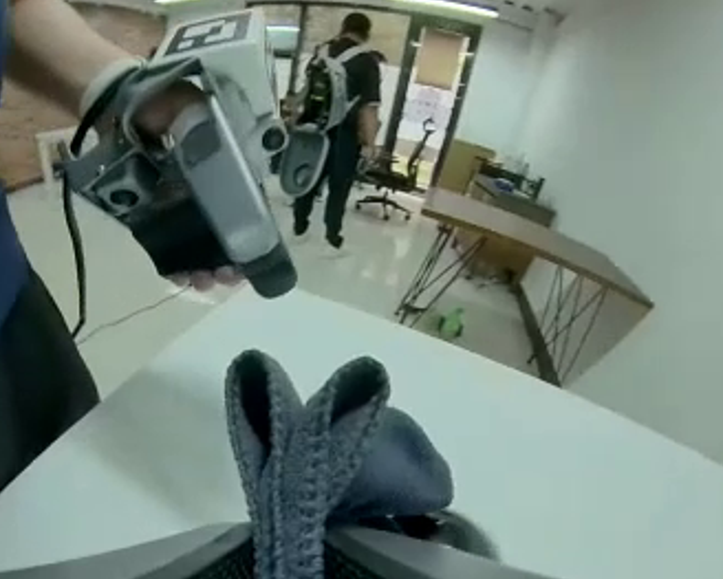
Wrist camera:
> distance from camera to the cloth at (298, 437) (feet)?
approx. 0.3 feet
> Need to know how much deeper pixel (523, 300) is than the person at (331, 104). Measure in feet.
approx. 1.5 feet
> Say the depth of pixel (587, 357). Measure in feet.
approx. 4.9 feet
> Find the real distance, not the image one, between the person at (331, 104) and pixel (587, 357). Measure in feet.
approx. 6.7 feet
> Is pixel (461, 186) farther from the camera than pixel (519, 562)?
yes
